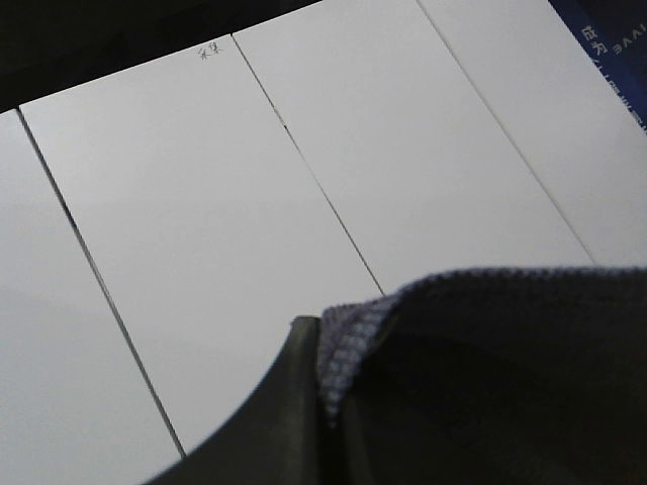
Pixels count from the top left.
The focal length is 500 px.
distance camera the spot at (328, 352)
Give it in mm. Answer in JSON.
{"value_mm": 98}
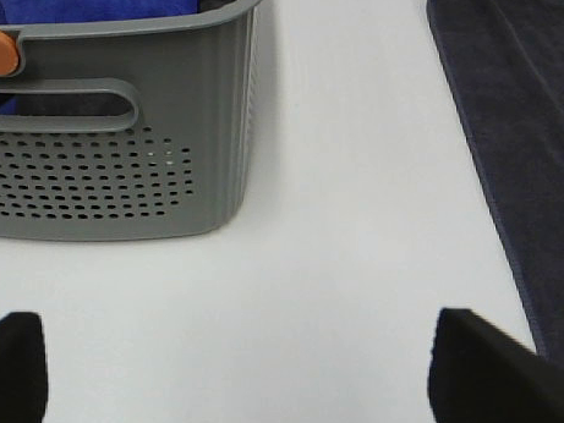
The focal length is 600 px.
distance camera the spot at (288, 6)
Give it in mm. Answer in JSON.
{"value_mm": 625}
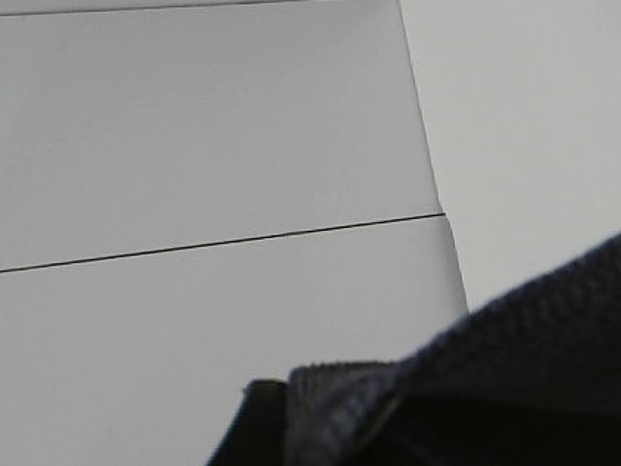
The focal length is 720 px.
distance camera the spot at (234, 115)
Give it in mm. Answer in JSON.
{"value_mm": 1187}
